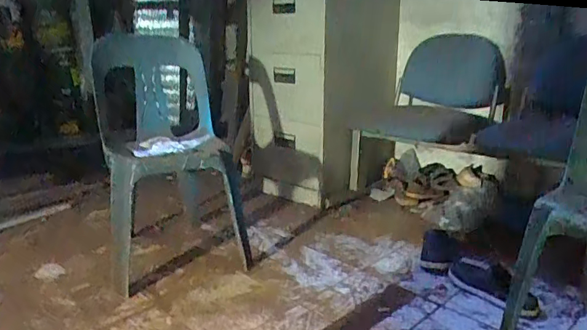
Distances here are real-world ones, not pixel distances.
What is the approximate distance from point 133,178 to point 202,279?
1.271 ft

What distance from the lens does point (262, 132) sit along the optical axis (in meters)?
2.16

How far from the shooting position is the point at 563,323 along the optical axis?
127.1cm

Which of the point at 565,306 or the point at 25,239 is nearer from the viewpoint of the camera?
the point at 565,306

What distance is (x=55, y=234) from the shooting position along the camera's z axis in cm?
192.5

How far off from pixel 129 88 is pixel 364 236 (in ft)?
3.46

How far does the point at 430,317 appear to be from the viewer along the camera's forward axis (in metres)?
1.34

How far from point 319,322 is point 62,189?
4.465ft

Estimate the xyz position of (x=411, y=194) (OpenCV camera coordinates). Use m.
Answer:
(0.535, 0.133, 2.134)

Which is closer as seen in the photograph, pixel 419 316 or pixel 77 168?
pixel 419 316

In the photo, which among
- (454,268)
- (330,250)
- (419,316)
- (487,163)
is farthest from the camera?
(487,163)

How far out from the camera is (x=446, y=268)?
5.072ft

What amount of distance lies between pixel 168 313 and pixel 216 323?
0.15 meters

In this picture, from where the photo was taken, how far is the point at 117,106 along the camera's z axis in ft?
5.37

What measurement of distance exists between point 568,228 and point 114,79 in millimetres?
1413

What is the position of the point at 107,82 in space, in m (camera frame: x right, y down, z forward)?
(-0.646, -0.285, 1.628)

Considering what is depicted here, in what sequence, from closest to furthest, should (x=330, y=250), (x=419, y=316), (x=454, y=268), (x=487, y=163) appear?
1. (x=419, y=316)
2. (x=454, y=268)
3. (x=330, y=250)
4. (x=487, y=163)

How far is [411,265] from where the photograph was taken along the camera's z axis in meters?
1.61

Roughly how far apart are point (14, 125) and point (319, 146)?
126.2cm

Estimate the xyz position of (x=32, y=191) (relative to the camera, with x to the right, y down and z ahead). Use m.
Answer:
(-1.145, 0.115, 2.058)

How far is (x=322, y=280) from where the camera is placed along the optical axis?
60.61 inches

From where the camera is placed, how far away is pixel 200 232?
186.9 centimetres
